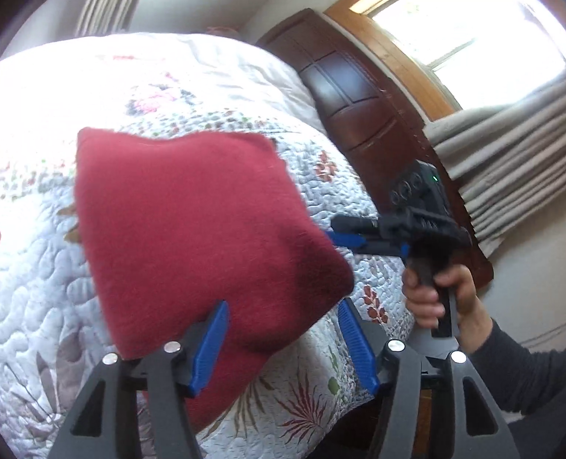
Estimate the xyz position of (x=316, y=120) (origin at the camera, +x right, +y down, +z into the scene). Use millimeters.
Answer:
(147, -486, 931)

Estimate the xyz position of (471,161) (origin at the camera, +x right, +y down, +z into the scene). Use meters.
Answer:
(0.775, -0.297, 0.677)

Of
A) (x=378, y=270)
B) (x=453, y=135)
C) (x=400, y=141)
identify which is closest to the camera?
(x=378, y=270)

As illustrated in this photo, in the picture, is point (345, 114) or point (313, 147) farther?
point (345, 114)

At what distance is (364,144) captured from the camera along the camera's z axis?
926 millimetres

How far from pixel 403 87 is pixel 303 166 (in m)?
0.866

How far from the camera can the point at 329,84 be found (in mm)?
935

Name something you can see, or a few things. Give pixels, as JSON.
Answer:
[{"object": "red cloth", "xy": [195, 221]}, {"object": "quilt", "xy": [44, 258]}]

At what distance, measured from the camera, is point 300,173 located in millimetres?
450

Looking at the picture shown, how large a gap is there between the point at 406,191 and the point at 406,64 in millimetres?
1077

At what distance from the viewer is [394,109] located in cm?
85.2

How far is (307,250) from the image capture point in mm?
217

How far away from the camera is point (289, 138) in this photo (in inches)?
18.58

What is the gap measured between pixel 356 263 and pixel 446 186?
709mm

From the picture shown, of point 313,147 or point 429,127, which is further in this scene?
point 429,127

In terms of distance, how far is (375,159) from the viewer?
91.9 centimetres

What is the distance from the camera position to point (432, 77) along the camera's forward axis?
29.95 inches

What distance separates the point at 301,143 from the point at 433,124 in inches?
25.75
